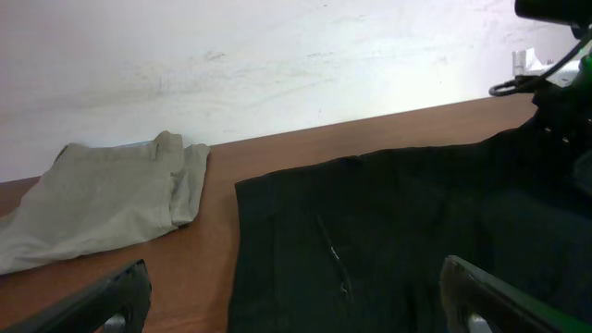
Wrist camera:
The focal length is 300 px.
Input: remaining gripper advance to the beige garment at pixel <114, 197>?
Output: 29.2 cm
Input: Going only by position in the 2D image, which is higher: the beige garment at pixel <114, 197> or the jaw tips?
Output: the beige garment at pixel <114, 197>
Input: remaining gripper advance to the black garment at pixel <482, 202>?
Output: 23.2 cm
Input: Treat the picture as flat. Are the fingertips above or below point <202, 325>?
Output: above
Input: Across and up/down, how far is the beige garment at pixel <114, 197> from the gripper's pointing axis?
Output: left: 26.1 cm, down: 15.4 cm
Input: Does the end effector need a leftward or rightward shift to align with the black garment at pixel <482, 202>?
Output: right
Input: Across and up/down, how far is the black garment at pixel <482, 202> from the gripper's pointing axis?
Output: right: 22.2 cm, down: 12.2 cm
